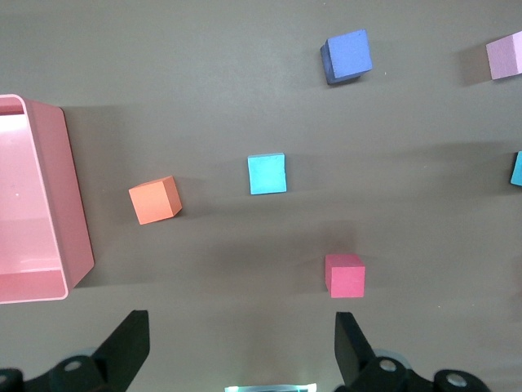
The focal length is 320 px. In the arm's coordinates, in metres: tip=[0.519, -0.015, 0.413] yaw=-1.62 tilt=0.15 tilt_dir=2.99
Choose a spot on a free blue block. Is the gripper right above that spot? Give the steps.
Free blue block: at (268, 173)
Where the gripper would land: (260, 184)
Offset right in the image ≈ 0.014 m
Offset up in the image ≈ 0.019 m
Image right, in the arm's axes = (cos(yaw), sin(yaw)) = (cos(-1.62), sin(-1.62)) = (-0.049, -0.999)
Image up, in the arm's axes = (-sin(yaw), cos(yaw)) = (0.999, -0.049)
Move = offset right · image right + offset up · image up = 0.014 · (-0.049, -0.999) + 0.019 · (0.999, -0.049) = (0.018, -0.015) m
New position = tip + move = (0.519, -0.015) + (0.018, -0.015) = (0.537, -0.030) m
Distance to move = √(0.018² + (-0.015)²) = 0.023 m
Lined up (within 0.02 m)? 0.023 ≥ 0.02, so no
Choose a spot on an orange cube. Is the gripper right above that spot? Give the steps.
Orange cube: at (156, 200)
Where the gripper would land: (260, 184)
Offset right in the image ≈ -0.171 m
Offset up in the image ≈ -0.022 m
Image right, in the arm's axes = (cos(yaw), sin(yaw)) = (cos(-1.62), sin(-1.62)) = (-0.049, -0.999)
Image up, in the arm's axes = (-sin(yaw), cos(yaw)) = (0.999, -0.049)
Move = offset right · image right + offset up · image up = -0.171 · (-0.049, -0.999) + (-0.022) · (0.999, -0.049) = (-0.014, 0.172) m
New position = tip + move = (0.519, -0.015) + (-0.014, 0.172) = (0.505, 0.157) m
Distance to move = √((-0.014)² + 0.172²) = 0.173 m
Lined up (within 0.02 m)? 0.173 ≥ 0.02, so no
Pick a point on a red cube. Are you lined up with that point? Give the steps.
Red cube: at (344, 275)
Where the gripper would land: (260, 184)
Offset right in the image ≈ 0.143 m
Offset up in the image ≈ -0.163 m
Image right, in the arm's axes = (cos(yaw), sin(yaw)) = (cos(-1.62), sin(-1.62)) = (-0.049, -0.999)
Image up, in the arm's axes = (-sin(yaw), cos(yaw)) = (0.999, -0.049)
Move = offset right · image right + offset up · image up = 0.143 · (-0.049, -0.999) + (-0.163) · (0.999, -0.049) = (-0.170, -0.135) m
New position = tip + move = (0.519, -0.015) + (-0.170, -0.135) = (0.349, -0.150) m
Distance to move = √((-0.170)² + (-0.135)²) = 0.217 m
Lined up (within 0.02 m)? 0.217 ≥ 0.02, so no
